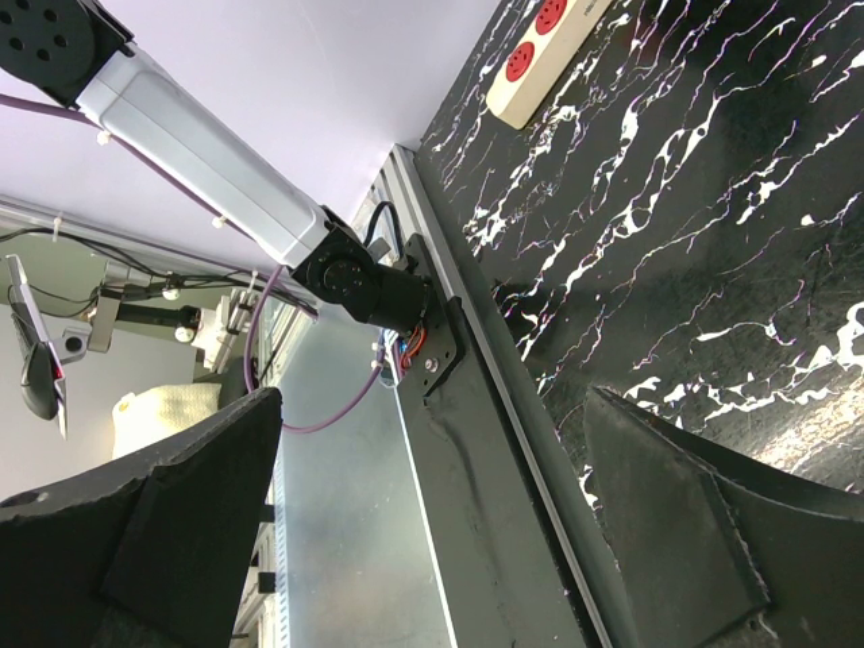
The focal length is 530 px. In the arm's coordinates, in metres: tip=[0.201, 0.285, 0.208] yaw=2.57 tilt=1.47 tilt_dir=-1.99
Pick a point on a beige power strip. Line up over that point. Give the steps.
Beige power strip: at (562, 26)
Spot straight below the gripper: (773, 486)
Offset right in the image ≈ -0.034 m
Offset up in the image ≈ 0.378 m
Image right, in the arm's axes = (cos(yaw), sin(yaw)) = (cos(2.57), sin(2.57)) = (-0.841, 0.541)
Image up, in the arm's axes = (-sin(yaw), cos(yaw)) = (-0.541, -0.841)
Move = offset right × image right + offset up × image up = -0.034 × (-0.841, 0.541) + 0.378 × (-0.541, -0.841) = (-0.176, -0.336) m
Goal = tip + move = (0.201, 0.285) + (-0.176, -0.336) = (0.025, -0.051) m
Distance to move = √((-0.176)² + (-0.336)²) = 0.379 m
Already lined up (within 0.02 m)? 0.379 ≥ 0.02, so no
